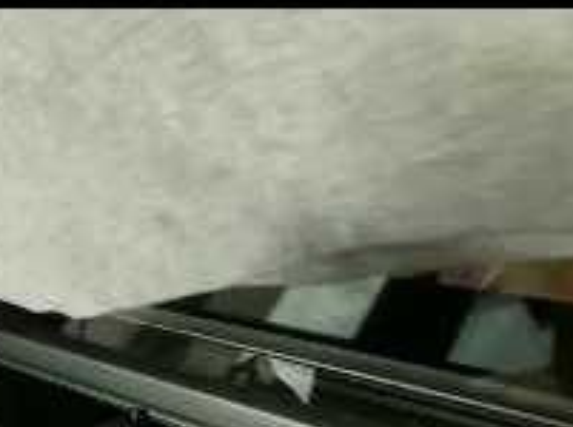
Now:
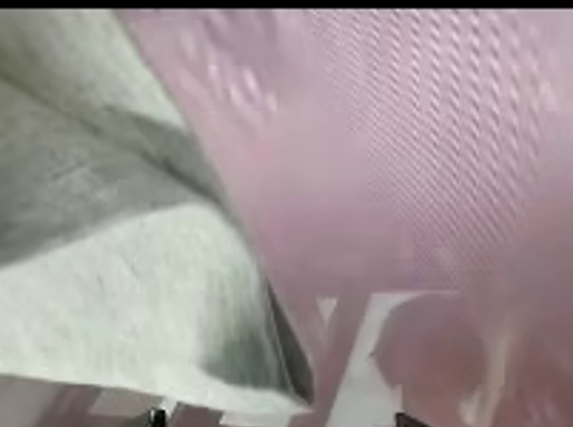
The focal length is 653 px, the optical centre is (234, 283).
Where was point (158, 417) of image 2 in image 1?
on the gripper
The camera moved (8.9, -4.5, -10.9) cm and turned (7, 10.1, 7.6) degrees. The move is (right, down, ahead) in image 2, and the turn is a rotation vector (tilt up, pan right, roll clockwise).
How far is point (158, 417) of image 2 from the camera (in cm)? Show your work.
In image 1: it moves with the camera, so can't triangulate
Depth by eye ≈ 18.6 cm
